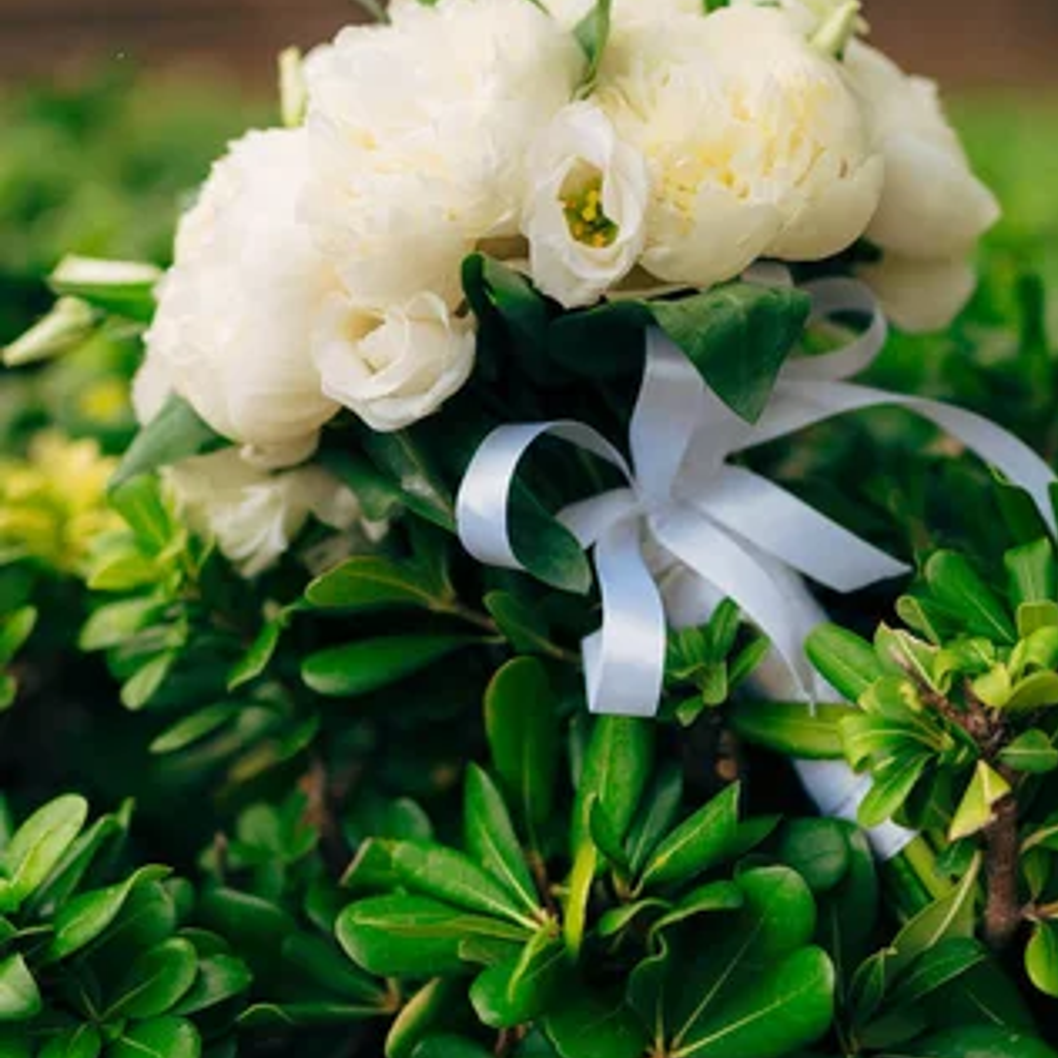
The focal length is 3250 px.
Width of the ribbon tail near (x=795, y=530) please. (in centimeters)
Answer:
1.9 centimeters
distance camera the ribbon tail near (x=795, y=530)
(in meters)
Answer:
0.971 meters
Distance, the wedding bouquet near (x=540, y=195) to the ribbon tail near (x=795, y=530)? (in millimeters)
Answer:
132 millimeters
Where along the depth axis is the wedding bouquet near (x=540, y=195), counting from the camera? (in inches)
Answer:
36.5 inches
